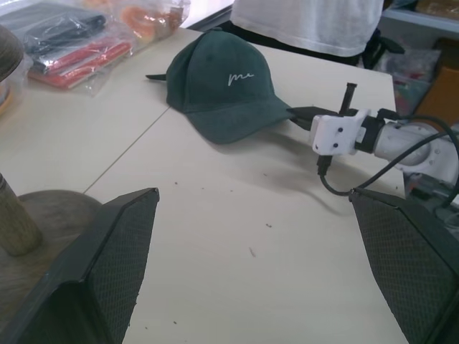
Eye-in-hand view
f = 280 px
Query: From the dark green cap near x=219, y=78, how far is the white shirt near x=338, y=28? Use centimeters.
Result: About 48.8 cm, straight-line.
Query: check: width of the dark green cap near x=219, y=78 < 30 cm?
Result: Yes.
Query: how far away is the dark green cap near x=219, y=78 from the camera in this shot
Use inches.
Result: I'd estimate 16.4 in.
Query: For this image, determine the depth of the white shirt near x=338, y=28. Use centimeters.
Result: About 72.4 cm.
